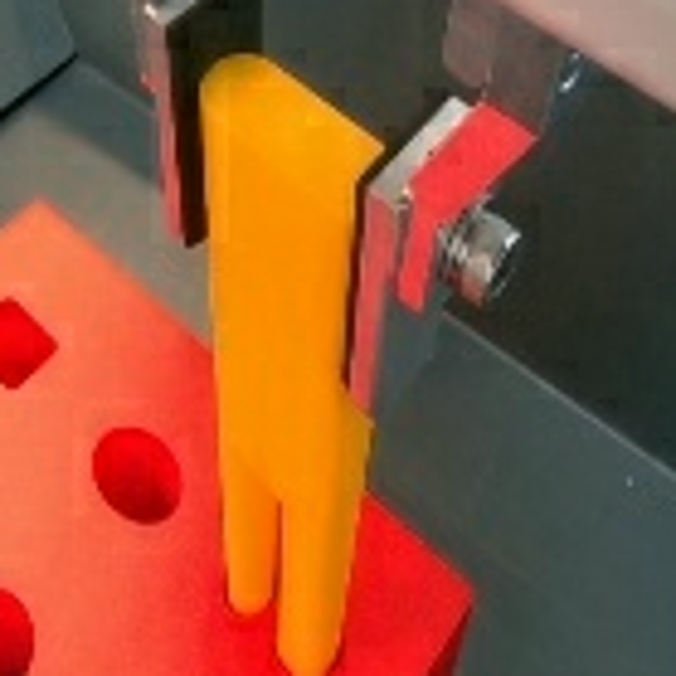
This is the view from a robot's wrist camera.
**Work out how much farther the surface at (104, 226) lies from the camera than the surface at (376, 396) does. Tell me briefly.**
That's about 26.8 centimeters.

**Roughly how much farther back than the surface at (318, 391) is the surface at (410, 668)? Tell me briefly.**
8.2 centimeters behind.

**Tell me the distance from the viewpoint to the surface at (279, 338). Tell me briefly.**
Estimated at 14.9 centimeters.

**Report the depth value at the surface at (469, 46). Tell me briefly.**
The depth is 11.0 centimeters.

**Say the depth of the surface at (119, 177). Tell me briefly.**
Looks like 42.1 centimeters.

